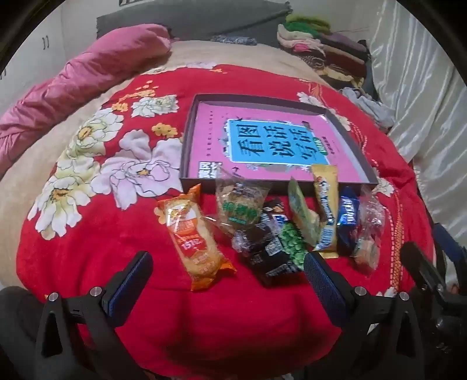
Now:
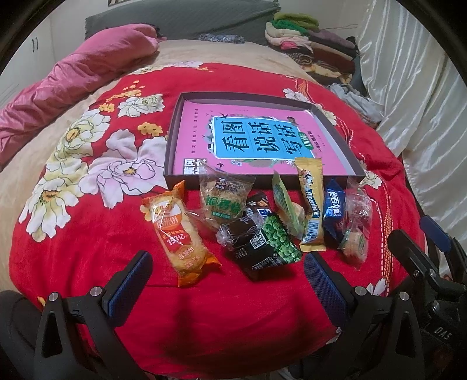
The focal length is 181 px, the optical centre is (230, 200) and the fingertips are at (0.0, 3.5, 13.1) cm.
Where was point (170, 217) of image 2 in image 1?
[185, 221]
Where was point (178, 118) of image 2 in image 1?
[193, 120]
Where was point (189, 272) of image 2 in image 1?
[203, 277]
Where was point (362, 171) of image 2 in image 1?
[375, 178]
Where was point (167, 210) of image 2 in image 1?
[183, 213]
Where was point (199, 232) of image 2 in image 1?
[215, 237]
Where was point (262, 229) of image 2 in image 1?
[279, 237]
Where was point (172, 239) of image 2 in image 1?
[187, 243]
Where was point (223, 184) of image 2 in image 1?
[241, 189]
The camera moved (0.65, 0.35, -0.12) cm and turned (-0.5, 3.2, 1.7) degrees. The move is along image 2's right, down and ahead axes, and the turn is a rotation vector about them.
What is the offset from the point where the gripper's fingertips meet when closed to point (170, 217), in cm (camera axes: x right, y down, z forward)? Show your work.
In image 1: (185, 221)
Lens distortion: small
Without the rotation = (185, 221) rotated by (0.5, -3.2, -1.7) degrees = (175, 221)
Disparity in x = 175 - 170 = 5 px, too small to triangulate
Depth ≈ 16.3 cm
Right of the camera ≈ -5.7 cm
Down from the camera ≈ 1.6 cm
Offset = (right, down, depth) - fingertips = (-5.7, 1.6, 16.3) - (0.0, 3.5, 13.1) = (-5.7, -1.9, 3.2) cm
Would closing now pinch that exact spot? no
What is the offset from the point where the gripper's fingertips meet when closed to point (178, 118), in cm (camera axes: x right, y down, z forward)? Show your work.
In image 1: (193, 120)
Lens distortion: too large to triangulate
Depth ≈ 27.4 cm
Right of the camera ≈ -8.8 cm
Down from the camera ≈ -13.8 cm
Offset = (right, down, depth) - fingertips = (-8.8, -13.8, 27.4) - (0.0, 3.5, 13.1) = (-8.8, -17.3, 14.3) cm
Would closing now pinch that exact spot? no
